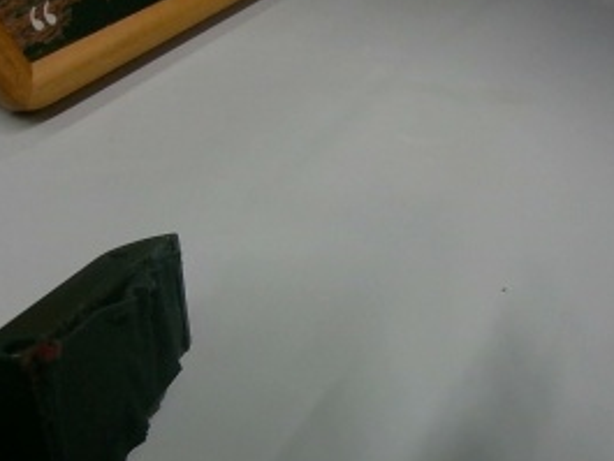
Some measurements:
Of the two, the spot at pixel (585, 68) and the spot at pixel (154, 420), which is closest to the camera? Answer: the spot at pixel (154, 420)
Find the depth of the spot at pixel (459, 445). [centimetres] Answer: ~12.5 centimetres
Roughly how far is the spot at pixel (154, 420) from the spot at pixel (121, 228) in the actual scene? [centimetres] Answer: ~6.7 centimetres
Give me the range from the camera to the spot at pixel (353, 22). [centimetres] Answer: ~26.4 centimetres
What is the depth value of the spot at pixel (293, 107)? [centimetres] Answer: ~21.6 centimetres
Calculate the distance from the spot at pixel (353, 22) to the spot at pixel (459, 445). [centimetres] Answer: ~21.6 centimetres
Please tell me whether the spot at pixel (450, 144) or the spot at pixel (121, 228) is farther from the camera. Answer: the spot at pixel (450, 144)
